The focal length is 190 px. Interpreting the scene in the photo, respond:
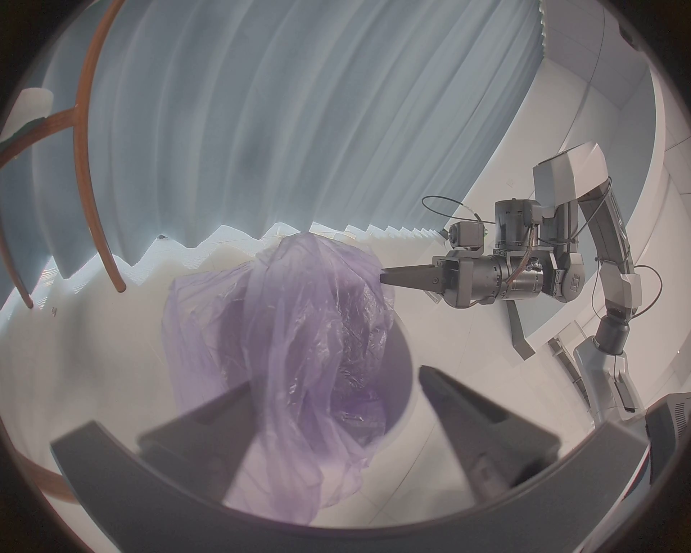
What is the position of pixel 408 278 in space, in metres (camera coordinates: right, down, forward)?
(0.077, 0.003, 0.222)

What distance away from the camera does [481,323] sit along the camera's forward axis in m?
0.877

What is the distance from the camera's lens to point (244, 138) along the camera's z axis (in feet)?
1.253

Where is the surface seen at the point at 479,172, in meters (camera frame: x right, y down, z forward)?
(1.391, -1.071, 1.519)

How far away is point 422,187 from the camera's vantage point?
1056 millimetres

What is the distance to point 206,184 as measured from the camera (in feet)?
1.163

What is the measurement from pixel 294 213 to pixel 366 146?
37.9 centimetres

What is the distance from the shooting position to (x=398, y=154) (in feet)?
2.412

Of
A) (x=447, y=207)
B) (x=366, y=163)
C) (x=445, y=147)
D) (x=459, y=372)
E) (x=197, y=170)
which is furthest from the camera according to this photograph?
(x=447, y=207)

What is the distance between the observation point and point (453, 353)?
605 millimetres

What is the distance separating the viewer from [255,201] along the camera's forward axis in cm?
49.5

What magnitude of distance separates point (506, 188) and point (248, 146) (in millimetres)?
2224

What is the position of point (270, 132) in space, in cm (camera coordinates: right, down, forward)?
(-19.1, -36.4, 38.2)

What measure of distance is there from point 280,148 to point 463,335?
957mm

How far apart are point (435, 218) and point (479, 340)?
47.81 inches

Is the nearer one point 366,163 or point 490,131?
point 366,163

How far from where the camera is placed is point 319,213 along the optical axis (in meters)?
0.792

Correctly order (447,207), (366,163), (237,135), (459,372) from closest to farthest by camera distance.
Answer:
(237,135), (459,372), (366,163), (447,207)

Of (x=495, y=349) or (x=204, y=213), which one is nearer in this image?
(x=204, y=213)

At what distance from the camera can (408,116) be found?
0.588m

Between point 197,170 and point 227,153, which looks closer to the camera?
point 197,170

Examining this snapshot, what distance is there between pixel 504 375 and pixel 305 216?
43.72 inches

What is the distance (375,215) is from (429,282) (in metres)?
0.843
